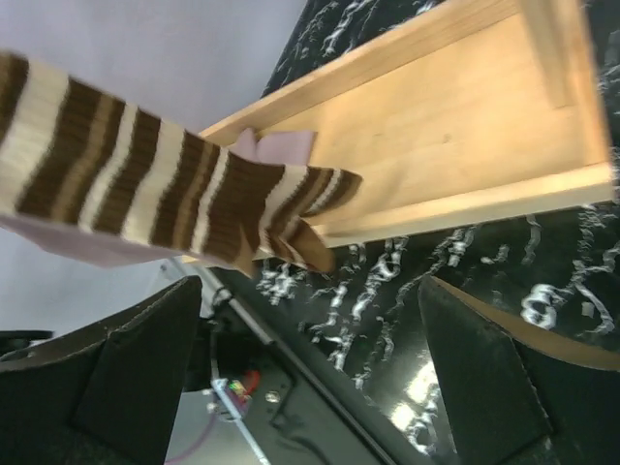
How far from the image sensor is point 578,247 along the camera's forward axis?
327 millimetres

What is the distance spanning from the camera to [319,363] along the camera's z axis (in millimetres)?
476

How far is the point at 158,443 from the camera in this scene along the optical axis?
0.356 ft

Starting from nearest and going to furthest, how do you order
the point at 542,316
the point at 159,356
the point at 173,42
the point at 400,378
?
1. the point at 159,356
2. the point at 542,316
3. the point at 400,378
4. the point at 173,42

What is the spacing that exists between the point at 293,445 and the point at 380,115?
432 mm

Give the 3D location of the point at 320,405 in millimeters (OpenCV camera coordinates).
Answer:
(8, 205, 459)

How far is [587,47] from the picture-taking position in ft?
0.997

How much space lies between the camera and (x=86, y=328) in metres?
0.094

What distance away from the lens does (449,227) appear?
398mm

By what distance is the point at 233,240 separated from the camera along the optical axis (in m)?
0.303

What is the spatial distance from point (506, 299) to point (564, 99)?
19.1cm

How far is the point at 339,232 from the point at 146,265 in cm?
47.9

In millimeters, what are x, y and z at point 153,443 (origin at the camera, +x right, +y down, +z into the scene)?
(-45, 58, 105)

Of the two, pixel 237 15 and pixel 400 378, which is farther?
pixel 237 15

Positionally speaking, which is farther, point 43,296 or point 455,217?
point 43,296

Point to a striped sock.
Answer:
[146, 195]

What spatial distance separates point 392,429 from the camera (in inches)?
15.62

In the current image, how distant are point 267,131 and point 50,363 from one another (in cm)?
59.4
